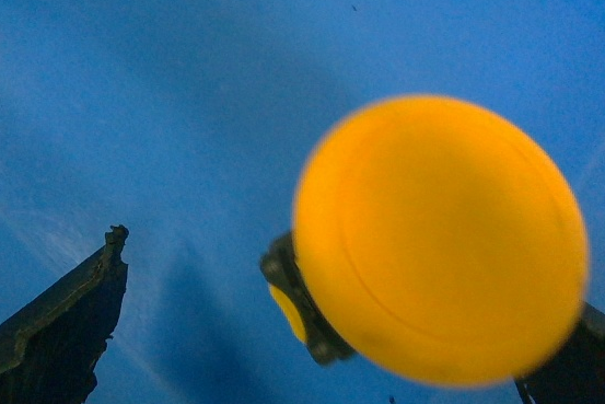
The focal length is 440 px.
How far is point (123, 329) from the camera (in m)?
0.12
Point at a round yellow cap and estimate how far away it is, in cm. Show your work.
Location: (442, 245)
Opposite edges: (440, 96), (440, 383)
Apparent span = 383 - 96 = 287 px
True span: about 4.1 cm
Depth = focal length * true span / apparent span = 440 * 4.1 / 287 = 6.3 cm
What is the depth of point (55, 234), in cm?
12.3
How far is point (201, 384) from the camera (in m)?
0.11
